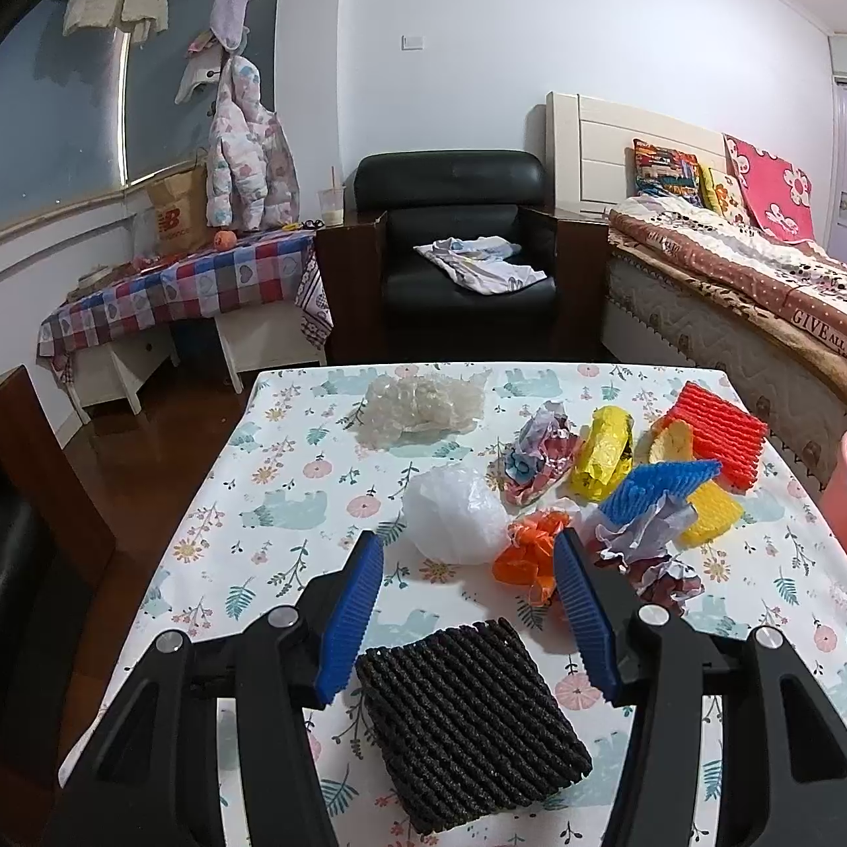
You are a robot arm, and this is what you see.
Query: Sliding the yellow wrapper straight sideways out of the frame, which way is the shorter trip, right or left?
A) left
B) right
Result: B
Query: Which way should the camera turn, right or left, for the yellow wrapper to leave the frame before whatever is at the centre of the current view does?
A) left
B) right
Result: A
